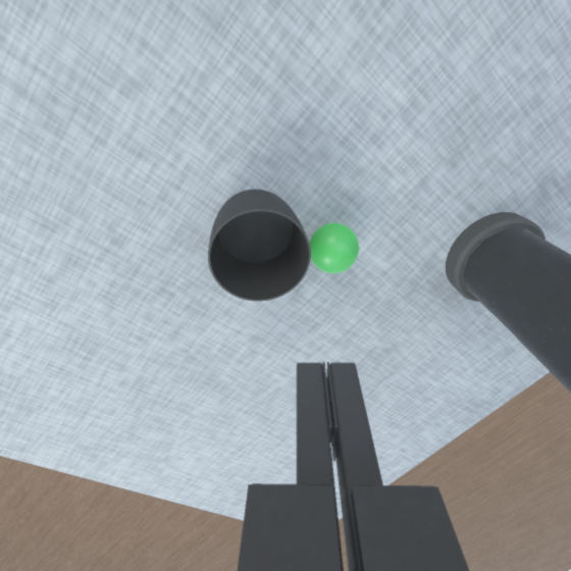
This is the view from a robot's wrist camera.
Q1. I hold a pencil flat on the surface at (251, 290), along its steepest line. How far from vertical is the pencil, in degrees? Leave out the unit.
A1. 1

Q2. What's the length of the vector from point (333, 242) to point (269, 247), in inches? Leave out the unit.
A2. 2.4

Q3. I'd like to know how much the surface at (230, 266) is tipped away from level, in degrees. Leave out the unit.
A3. 85

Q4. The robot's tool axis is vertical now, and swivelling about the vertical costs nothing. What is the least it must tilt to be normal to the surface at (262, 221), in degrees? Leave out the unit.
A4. 0

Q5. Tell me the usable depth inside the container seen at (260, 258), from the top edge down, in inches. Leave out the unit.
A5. 2.2

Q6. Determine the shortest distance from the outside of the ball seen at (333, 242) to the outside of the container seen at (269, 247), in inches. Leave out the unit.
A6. 0.3

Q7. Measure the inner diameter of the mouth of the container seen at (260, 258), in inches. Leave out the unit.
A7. 2.8

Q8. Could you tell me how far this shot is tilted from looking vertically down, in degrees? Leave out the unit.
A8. 33

